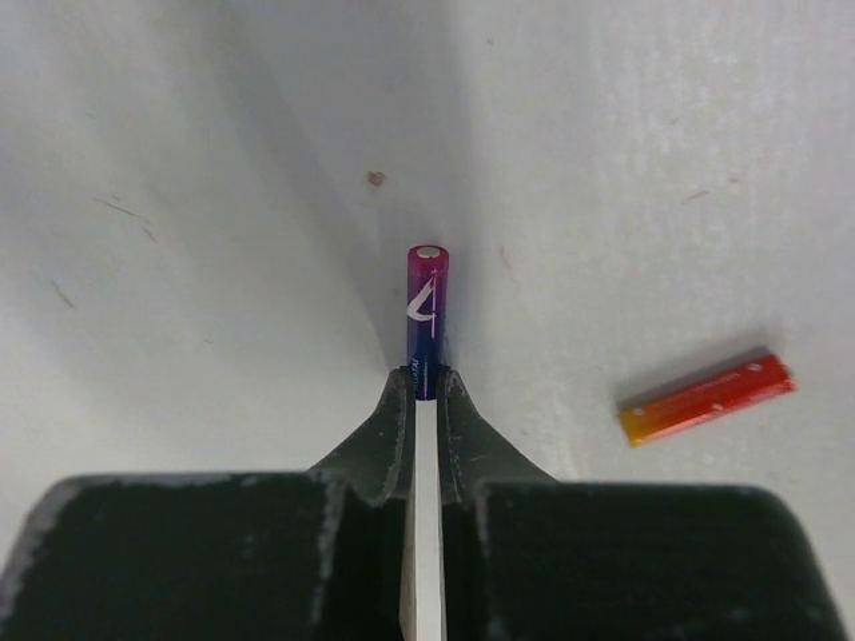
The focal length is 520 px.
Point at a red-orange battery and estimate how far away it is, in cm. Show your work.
Position in the image: (762, 379)
Edges: (624, 428), (787, 370)
Size in pixels = sqrt((787 - 624)**2 + (428 - 370)**2) = 173 px
Real size ~ 4.2 cm
Depth = focal length * real size / size in pixels = 520 * 4.2 / 173 = 12.6 cm
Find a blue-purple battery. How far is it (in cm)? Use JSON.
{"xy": [425, 259], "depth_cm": 12.8}
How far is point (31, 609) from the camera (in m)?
0.03
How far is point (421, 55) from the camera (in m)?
0.11
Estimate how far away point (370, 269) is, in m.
0.14
